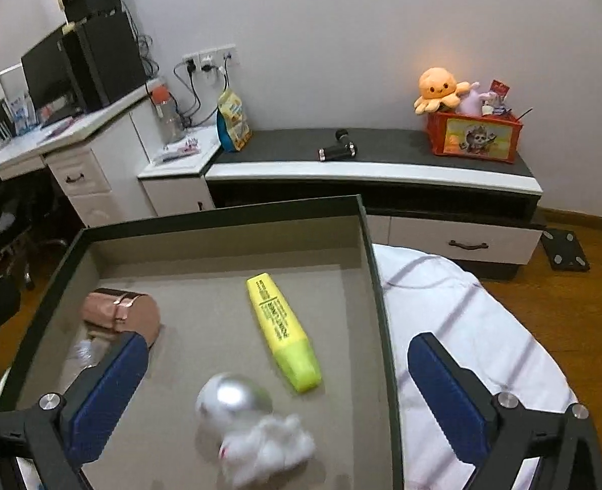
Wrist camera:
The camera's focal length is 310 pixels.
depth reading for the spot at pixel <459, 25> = 31.2 inches
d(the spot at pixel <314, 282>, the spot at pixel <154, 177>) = 39.9 inches
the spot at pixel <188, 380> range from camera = 7.9 inches
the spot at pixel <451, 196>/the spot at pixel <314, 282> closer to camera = the spot at pixel <314, 282>
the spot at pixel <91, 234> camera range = 10.5 inches
